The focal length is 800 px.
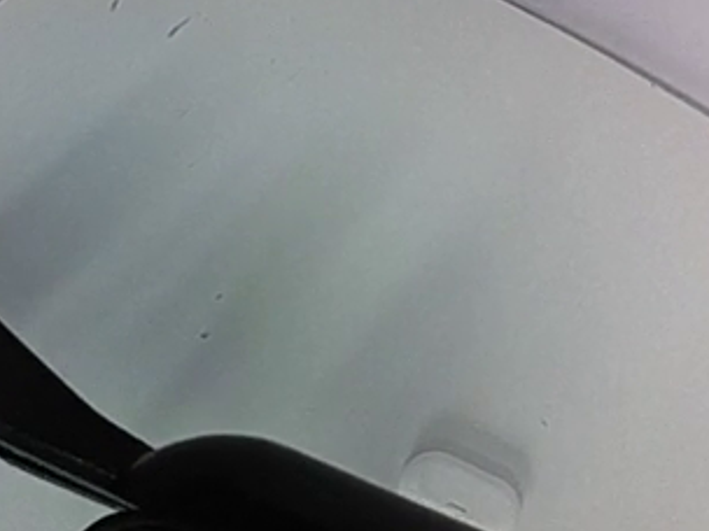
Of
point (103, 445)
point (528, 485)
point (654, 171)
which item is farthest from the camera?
point (654, 171)

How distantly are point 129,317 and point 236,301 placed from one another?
64 millimetres

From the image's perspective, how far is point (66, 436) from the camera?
0.11 metres

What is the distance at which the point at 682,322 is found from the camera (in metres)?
0.48

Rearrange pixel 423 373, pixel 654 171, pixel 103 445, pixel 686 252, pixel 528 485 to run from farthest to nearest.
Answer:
1. pixel 654 171
2. pixel 686 252
3. pixel 423 373
4. pixel 528 485
5. pixel 103 445

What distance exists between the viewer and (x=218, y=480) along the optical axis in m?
0.09

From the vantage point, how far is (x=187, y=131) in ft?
1.75

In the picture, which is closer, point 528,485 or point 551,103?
point 528,485

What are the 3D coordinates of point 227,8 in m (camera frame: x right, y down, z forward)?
(-0.096, -0.202, 0.601)

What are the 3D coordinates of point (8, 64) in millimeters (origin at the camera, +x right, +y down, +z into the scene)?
(-261, -158, 561)

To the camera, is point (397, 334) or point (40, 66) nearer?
point (397, 334)

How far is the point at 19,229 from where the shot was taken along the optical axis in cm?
48.5

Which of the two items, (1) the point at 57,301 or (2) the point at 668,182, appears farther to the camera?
(2) the point at 668,182

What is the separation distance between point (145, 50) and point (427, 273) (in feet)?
0.90

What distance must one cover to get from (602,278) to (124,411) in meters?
0.30

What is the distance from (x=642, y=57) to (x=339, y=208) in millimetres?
295

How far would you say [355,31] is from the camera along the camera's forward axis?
0.59 metres

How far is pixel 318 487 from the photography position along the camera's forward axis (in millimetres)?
97

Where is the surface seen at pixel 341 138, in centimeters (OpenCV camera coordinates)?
(-0.8, -8.6, 53.8)

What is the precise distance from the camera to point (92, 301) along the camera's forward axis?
1.514 ft

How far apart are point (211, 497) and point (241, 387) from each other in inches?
13.87

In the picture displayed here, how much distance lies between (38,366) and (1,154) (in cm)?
45.5

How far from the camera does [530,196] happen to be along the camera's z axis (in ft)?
1.72
